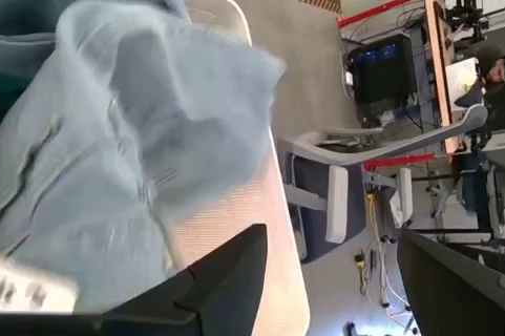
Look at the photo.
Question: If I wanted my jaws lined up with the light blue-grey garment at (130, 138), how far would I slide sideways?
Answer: 14.3 centimetres left

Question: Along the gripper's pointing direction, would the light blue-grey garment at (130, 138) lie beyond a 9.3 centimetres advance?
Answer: yep

